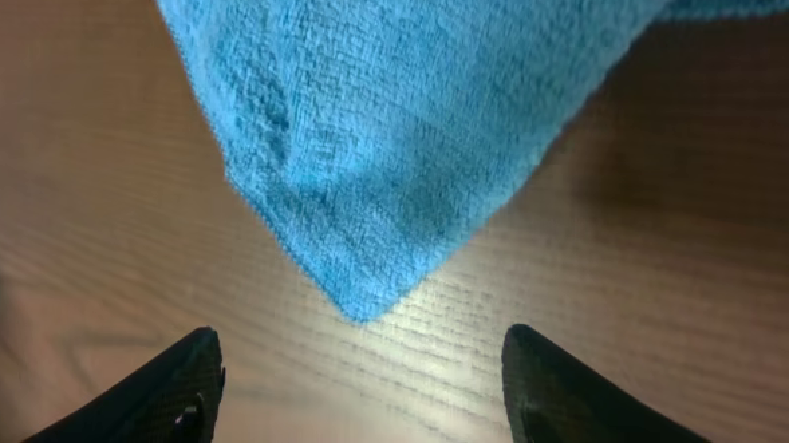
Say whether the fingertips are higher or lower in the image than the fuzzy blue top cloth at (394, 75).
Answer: lower
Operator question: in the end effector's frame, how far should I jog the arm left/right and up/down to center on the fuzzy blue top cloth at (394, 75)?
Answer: right 1.0 cm / up 5.3 cm
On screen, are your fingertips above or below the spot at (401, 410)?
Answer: above
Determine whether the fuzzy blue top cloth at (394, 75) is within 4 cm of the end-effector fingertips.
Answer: no
